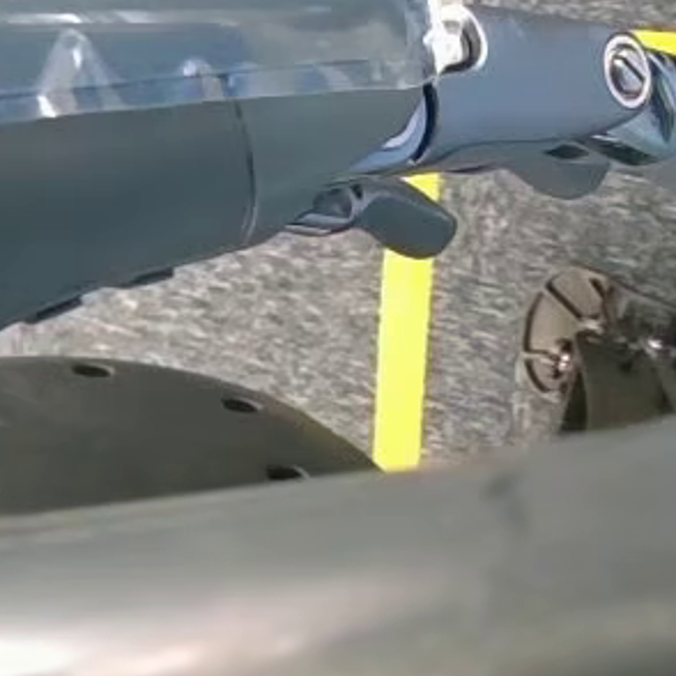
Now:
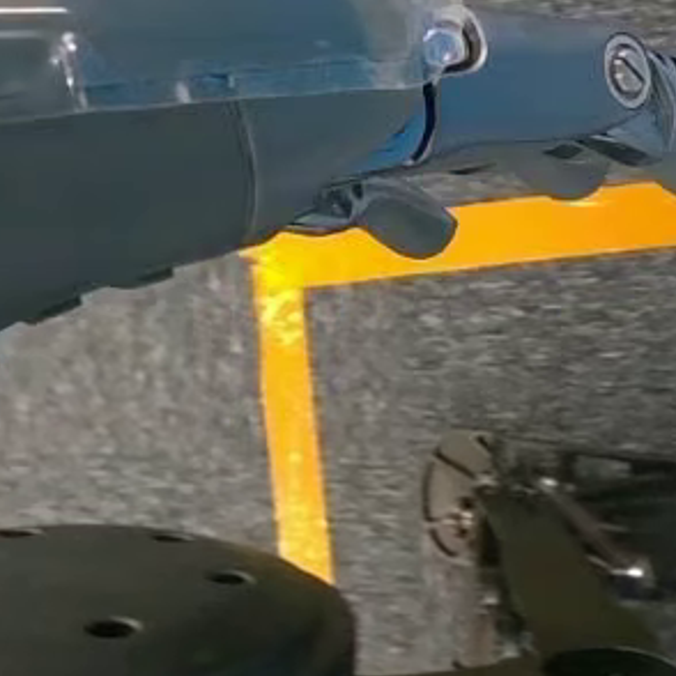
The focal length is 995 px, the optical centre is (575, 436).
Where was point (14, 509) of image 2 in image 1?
hidden
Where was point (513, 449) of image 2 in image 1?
[626, 300]
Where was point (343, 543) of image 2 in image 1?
[441, 352]
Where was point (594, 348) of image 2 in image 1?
out of view
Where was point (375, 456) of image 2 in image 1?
[488, 274]
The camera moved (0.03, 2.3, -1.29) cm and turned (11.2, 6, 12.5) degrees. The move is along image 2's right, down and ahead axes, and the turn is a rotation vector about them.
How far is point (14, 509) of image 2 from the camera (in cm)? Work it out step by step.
In image 1: hidden, so can't triangulate
Depth: about 59.5 cm
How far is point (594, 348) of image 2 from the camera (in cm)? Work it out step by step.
In image 1: out of view, so can't triangulate
Depth: about 49.2 cm
